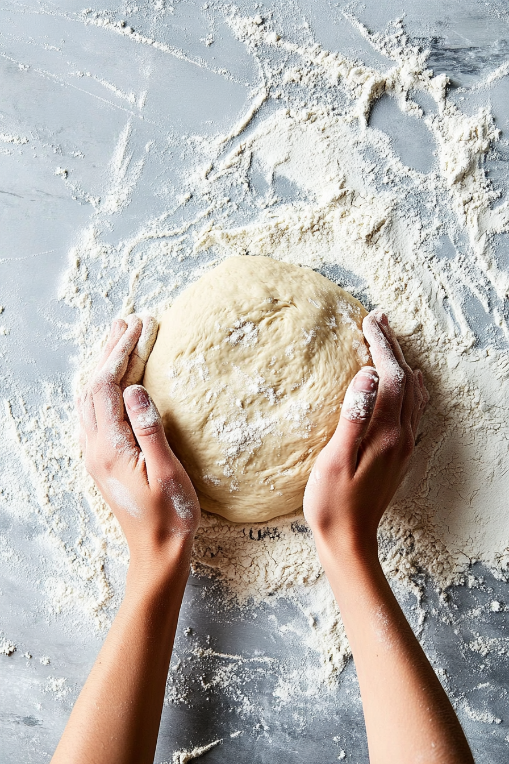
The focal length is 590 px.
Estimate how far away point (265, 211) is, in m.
0.509
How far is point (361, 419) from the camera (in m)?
0.398
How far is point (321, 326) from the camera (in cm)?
43.4
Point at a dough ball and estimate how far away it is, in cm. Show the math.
Pixel: (253, 380)
Endpoints: (226, 517), (278, 263)
Apparent span = sqrt((278 - 226)^2 + (517 - 263)^2) = 259 px
True span: about 19.0 cm
Depth = focal length * true span / apparent span = 590 * 19.0 / 259 = 43.3 cm
